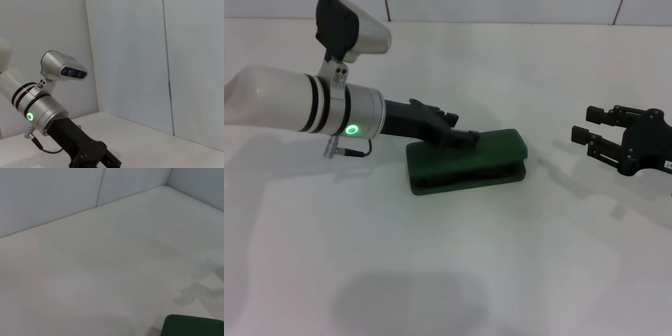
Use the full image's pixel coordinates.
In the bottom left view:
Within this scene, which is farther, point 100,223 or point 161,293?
point 100,223

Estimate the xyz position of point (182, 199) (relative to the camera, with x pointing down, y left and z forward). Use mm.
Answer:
(-160, -216, 641)

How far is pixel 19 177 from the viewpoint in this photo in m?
0.289

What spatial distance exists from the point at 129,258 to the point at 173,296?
9.2 cm

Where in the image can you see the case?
[192,326]

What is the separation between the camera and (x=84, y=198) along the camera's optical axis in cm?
42.3

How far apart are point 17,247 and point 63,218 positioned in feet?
0.372

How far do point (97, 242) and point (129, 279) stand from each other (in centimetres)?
9.2

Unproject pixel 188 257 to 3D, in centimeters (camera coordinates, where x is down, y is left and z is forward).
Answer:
(0.8, -14.9, 40.3)

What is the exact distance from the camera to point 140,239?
1.354ft

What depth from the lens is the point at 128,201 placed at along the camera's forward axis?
1.750 ft

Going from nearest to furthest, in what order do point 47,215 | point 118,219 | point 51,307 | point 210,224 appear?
point 51,307 → point 47,215 → point 118,219 → point 210,224

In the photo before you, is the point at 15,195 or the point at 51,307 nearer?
the point at 51,307

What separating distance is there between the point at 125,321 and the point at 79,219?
226 mm

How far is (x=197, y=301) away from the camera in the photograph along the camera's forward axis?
12.46 inches

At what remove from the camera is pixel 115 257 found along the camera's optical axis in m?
0.349

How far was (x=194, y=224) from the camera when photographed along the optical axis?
0.524 meters

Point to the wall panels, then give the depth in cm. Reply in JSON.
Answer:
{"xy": [52, 196], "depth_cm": 35.4}

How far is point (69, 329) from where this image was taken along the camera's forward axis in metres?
0.235
